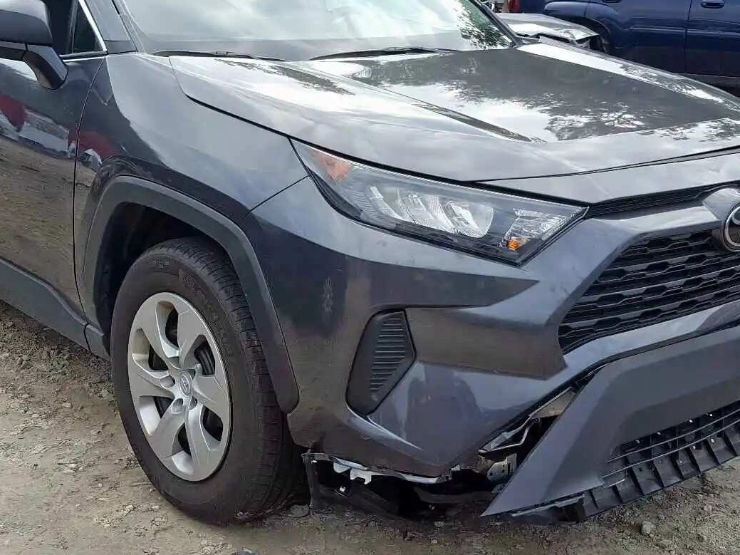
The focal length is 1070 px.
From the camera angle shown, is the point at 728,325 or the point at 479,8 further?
the point at 479,8

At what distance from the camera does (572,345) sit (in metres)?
2.44

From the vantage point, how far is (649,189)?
2507mm

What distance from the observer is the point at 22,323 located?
15.3ft

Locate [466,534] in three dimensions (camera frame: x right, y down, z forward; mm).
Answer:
(272, 730, 3078)

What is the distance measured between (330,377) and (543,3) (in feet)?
27.3

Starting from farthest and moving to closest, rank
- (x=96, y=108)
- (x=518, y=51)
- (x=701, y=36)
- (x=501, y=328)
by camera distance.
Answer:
(x=701, y=36) → (x=518, y=51) → (x=96, y=108) → (x=501, y=328)

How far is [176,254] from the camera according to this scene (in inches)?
111

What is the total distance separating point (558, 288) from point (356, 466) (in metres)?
0.65

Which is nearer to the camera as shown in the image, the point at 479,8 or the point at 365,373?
the point at 365,373

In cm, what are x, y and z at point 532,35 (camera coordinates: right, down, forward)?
(64, -96, 426)

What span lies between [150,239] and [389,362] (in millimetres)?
1010

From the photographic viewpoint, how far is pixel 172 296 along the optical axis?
2.86 meters

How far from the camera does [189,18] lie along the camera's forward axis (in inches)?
128

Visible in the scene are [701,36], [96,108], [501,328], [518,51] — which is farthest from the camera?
[701,36]

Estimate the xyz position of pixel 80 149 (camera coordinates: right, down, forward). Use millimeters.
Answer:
(-854, -376, 3101)

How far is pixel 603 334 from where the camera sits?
2485 millimetres

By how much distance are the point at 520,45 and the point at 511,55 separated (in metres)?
0.32

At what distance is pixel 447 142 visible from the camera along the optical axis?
253cm

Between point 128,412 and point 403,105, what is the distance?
1227 millimetres

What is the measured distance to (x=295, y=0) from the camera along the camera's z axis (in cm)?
354

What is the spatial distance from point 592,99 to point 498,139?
564 mm

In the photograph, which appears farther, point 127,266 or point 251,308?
point 127,266
